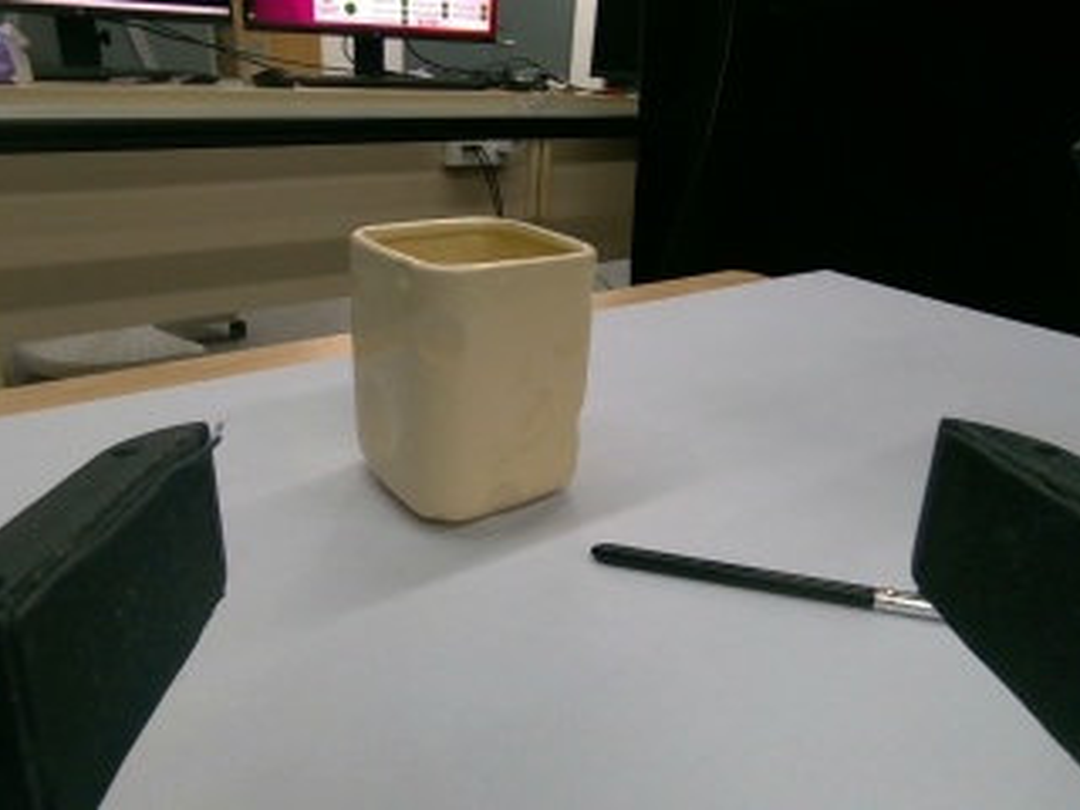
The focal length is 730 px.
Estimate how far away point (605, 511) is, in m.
0.31
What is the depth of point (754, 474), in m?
0.35
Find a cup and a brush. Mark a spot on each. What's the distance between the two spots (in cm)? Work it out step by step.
Cup: at (470, 362), depth ≈ 26.5 cm
Brush: at (757, 578), depth ≈ 26.9 cm
Difference in the image plane ≈ 13.2 cm
Depth difference = 26.9 - 26.5 = 0.4 cm
Total distance = sqrt(difference in the image plane^2 + depth difference^2) = sqrt(13.2^2 + 0.4^2) = 13.2 cm
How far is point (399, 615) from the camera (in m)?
0.25
